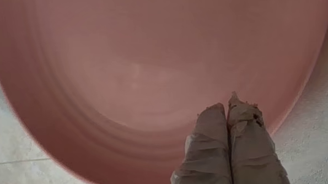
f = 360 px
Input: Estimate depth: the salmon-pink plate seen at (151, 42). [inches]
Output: 7.3 in
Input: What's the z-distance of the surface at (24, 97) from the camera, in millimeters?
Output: 220 mm
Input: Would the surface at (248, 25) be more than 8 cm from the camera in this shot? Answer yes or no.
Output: yes
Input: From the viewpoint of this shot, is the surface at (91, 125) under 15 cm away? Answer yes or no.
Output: no
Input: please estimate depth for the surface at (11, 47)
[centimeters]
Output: 22.8 cm
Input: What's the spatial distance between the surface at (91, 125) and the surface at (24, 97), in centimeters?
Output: 4.4 cm
